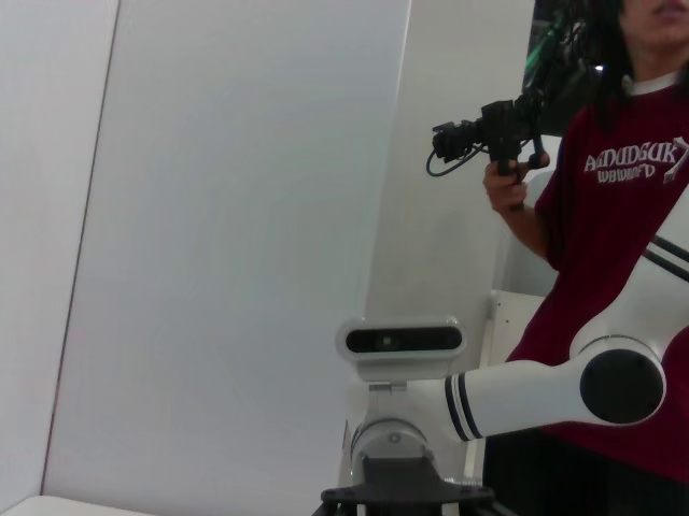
I need the actual distance from the spot at pixel (660, 134) to the maroon shirt located at (619, 238), not the on-screen one. [cm] Straight line: 16.2 centimeters.
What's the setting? It's an indoor space with plain, pale wall panels.
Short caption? Person beside a white robot arm
Quick one: depth of the spot at pixel (391, 203) in cm? About 188.9 centimeters from the camera.
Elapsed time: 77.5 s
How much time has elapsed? 77.5 seconds have elapsed.
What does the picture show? A white robot arm with a camera-like bar stands in front of pale panels, while a person in a maroon shirt holds a black handheld device.
